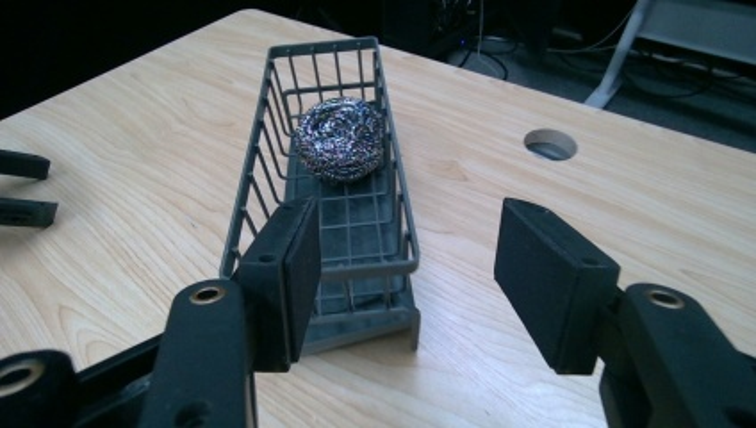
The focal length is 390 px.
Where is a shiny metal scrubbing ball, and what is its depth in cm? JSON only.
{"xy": [337, 139], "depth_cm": 26.3}
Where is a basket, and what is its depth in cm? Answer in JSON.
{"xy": [384, 241], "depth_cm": 26.2}
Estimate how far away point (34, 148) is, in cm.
41.9
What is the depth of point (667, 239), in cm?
29.8
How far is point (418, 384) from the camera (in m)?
0.24
